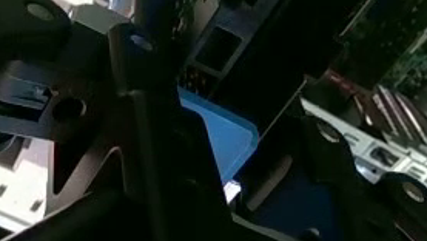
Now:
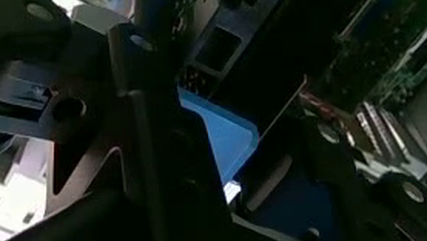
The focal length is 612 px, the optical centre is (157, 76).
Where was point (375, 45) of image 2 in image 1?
[391, 26]
